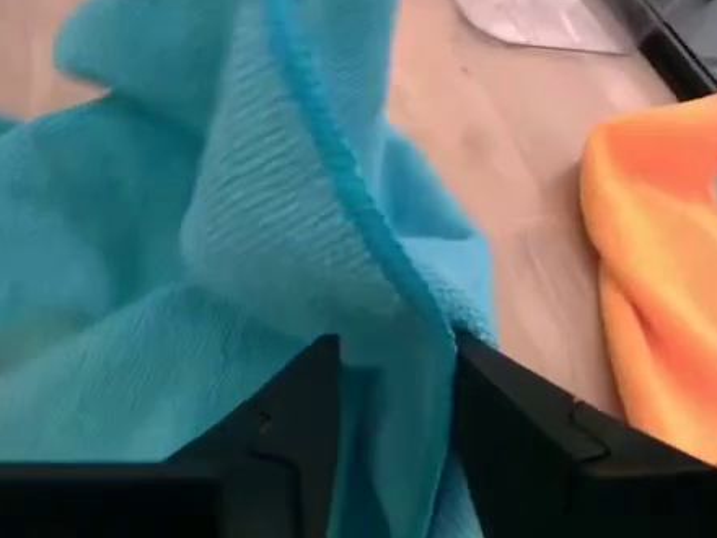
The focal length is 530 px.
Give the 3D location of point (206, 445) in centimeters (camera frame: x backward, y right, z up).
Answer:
(-6.1, -1.8, -2.1)

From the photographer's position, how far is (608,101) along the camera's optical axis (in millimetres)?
340

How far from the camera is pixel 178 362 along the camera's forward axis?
131 mm

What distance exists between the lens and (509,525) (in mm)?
76

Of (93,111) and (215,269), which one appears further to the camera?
(93,111)

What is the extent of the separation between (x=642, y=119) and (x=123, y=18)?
0.24 m

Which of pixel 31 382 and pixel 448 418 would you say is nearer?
pixel 448 418

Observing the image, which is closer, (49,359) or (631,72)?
(49,359)

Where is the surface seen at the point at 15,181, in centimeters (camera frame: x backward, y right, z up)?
(-16.4, -11.0, 2.8)

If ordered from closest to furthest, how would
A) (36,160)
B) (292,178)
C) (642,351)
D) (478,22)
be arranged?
1. (292,178)
2. (36,160)
3. (642,351)
4. (478,22)

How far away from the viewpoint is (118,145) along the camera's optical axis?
18.5 centimetres

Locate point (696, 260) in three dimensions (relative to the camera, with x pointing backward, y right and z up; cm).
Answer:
(-23.9, 15.1, 0.4)

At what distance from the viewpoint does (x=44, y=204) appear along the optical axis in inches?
6.56

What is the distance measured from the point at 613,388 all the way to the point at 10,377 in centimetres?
21.2

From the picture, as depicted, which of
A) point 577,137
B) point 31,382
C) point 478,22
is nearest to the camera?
point 31,382

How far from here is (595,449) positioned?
62 mm

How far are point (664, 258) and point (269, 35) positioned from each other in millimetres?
215

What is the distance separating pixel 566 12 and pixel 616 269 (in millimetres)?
242

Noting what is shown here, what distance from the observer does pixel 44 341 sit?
0.501 feet

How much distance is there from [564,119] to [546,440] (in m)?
0.29

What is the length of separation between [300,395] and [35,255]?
13.1 cm

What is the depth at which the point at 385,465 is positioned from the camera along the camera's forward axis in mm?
109

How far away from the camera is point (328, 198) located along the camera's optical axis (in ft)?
0.30
